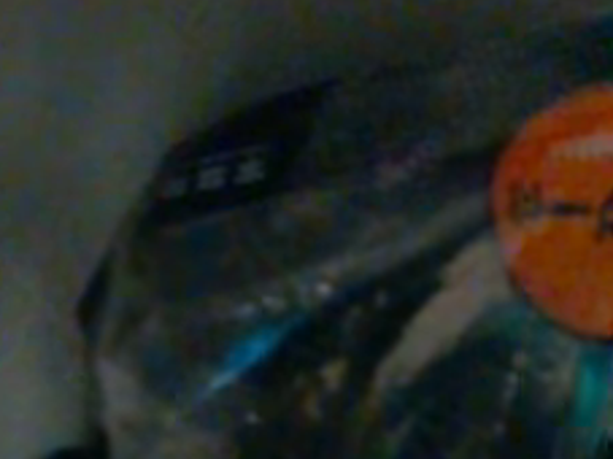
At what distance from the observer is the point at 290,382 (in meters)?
0.071

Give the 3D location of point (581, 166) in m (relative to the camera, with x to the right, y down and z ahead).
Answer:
(0.021, -0.005, 0.065)

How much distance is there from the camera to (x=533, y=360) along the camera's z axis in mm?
68

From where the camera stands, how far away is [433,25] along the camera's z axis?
3.46 inches

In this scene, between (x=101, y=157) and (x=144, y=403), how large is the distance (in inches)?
1.13

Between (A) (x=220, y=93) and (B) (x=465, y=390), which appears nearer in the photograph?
(B) (x=465, y=390)

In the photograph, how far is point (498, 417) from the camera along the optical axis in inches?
2.74

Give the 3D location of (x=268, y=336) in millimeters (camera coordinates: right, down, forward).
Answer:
(-3, 8, 71)

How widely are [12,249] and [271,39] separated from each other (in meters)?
0.035

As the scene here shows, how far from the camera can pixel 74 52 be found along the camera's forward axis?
90 millimetres

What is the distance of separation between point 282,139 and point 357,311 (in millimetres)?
17

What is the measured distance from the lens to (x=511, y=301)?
67mm

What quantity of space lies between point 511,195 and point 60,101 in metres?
0.049

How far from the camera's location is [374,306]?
0.069 meters

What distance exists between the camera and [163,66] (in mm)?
90

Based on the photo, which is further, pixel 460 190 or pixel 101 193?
pixel 101 193
